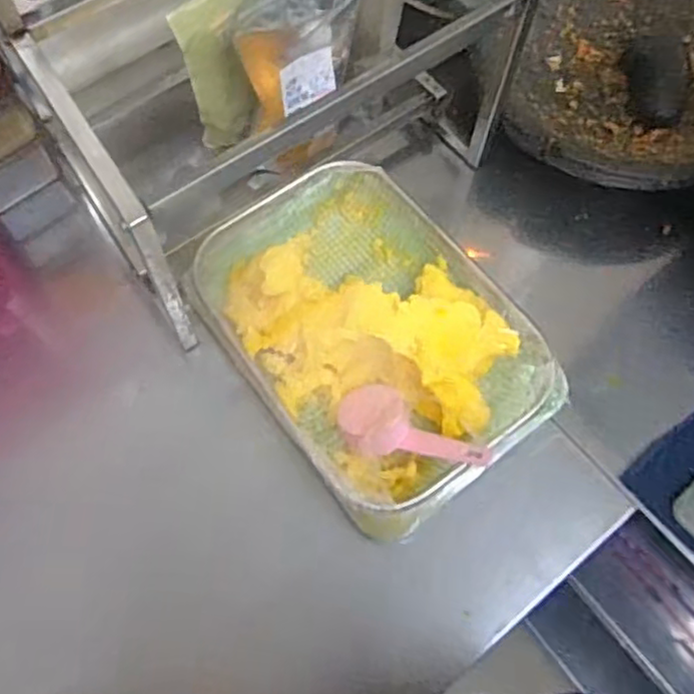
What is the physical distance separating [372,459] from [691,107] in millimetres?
467

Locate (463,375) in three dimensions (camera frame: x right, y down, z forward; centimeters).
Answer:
(8.8, 1.6, 56.8)

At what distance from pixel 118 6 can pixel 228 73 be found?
0.22 m

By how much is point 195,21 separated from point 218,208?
0.686ft

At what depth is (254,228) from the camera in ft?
2.11

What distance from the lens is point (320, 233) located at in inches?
25.59

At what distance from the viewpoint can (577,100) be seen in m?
0.69

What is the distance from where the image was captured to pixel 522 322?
0.57m

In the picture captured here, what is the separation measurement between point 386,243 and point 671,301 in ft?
0.94

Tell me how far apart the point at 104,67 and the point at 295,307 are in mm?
398

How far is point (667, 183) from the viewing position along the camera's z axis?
63.3 cm

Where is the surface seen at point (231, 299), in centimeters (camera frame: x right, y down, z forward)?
(-11.2, -4.9, 60.5)

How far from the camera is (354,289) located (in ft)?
1.90

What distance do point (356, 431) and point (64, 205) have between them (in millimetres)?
425

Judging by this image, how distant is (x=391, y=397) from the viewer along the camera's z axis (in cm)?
52.7

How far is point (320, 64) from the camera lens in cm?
58.9

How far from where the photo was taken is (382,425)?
527 mm

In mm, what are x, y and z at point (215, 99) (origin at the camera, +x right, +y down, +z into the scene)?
(-129, -240, 594)
